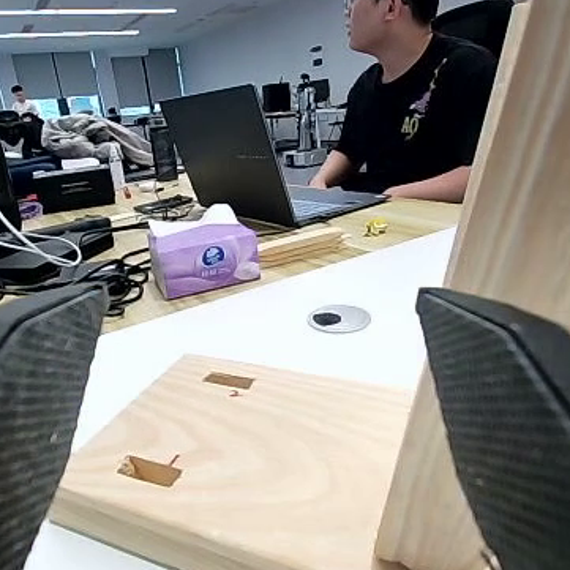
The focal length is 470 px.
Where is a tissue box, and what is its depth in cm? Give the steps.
Position in the image: (204, 256)
Edges: (152, 263), (256, 237)
Apparent size = sqrt((256 - 152)^2 + (263 - 237)^2) = 107 px
True size ≈ 12.9 cm
Depth = focal length * true size / apparent size = 470 * 12.9 / 107 = 56.7 cm
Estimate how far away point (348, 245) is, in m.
0.73
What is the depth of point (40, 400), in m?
0.07
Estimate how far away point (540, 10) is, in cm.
8.7
